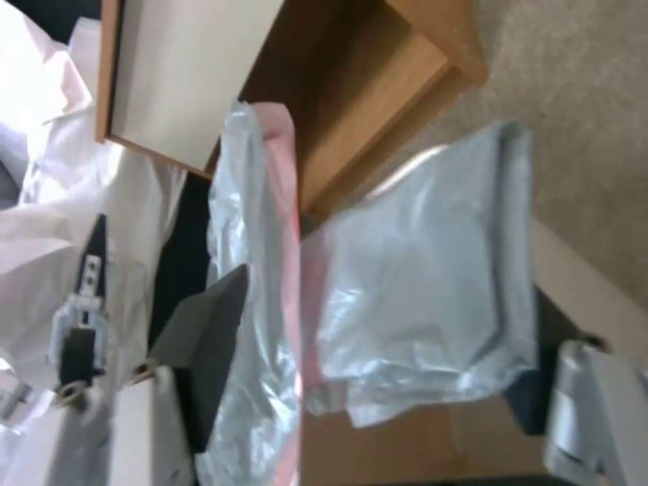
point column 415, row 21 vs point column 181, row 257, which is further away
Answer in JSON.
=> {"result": "point column 181, row 257"}
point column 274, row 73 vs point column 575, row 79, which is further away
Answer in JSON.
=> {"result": "point column 274, row 73"}
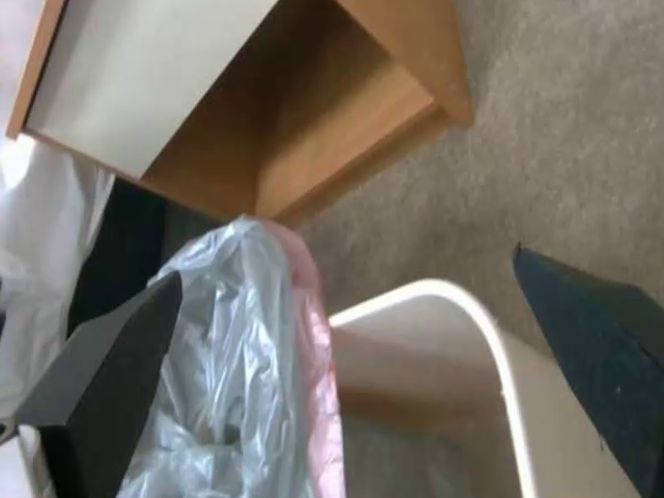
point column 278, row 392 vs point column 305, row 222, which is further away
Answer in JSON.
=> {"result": "point column 305, row 222"}
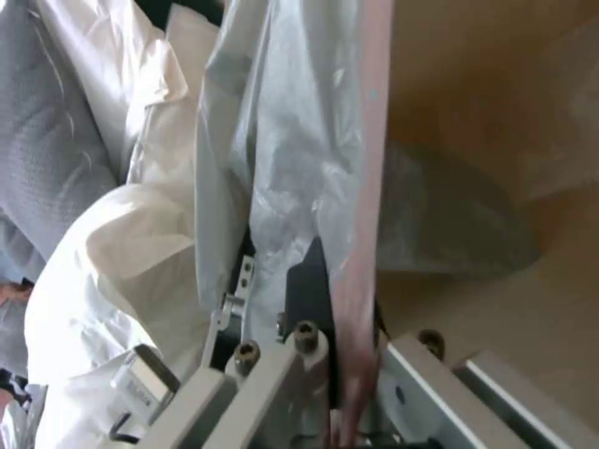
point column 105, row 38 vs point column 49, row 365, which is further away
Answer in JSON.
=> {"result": "point column 105, row 38"}
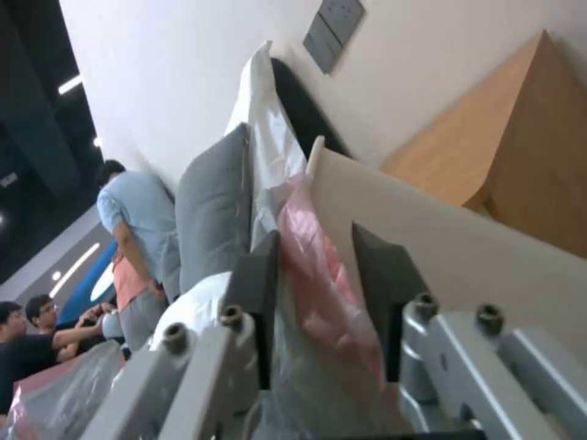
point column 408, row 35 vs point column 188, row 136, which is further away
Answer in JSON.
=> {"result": "point column 188, row 136"}
